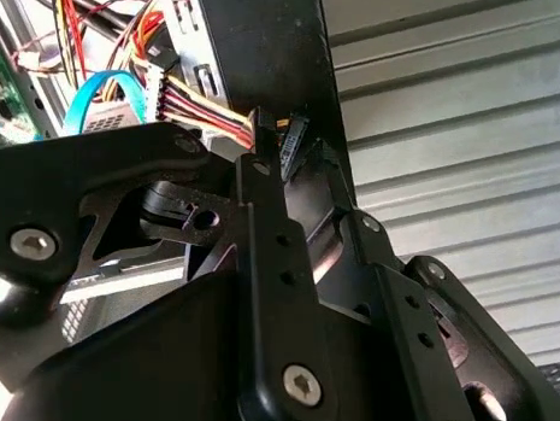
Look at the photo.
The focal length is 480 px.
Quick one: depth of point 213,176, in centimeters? 12.0 centimeters
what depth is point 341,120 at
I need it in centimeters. 16.1 centimeters
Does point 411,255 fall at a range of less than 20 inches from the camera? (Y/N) Y
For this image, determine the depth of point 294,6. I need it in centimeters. 14.0 centimeters
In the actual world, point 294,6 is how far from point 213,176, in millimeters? 60 millimeters
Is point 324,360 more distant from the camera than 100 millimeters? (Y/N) N
